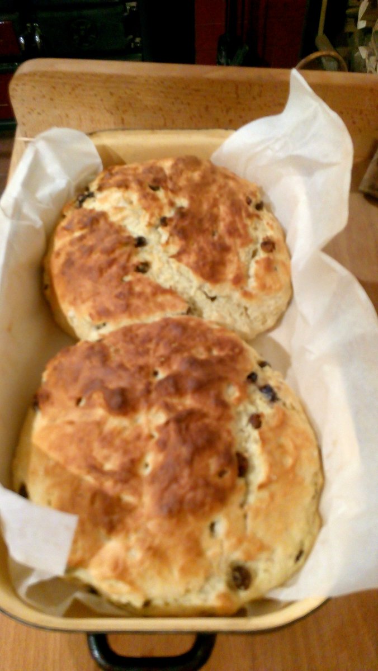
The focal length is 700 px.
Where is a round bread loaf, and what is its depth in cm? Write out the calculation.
Location: (174, 467)
Edge pixels: (62, 351), (284, 580)
Span in pixels = sqrt((284 - 62)^2 + (580 - 351)^2) = 319 px
Actual span: about 19.0 cm
Distance from the camera = focal length * actual span / span in pixels = 700 * 19.0 / 319 = 41.7 cm
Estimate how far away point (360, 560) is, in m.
0.375
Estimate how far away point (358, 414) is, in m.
0.429
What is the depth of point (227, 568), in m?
0.396
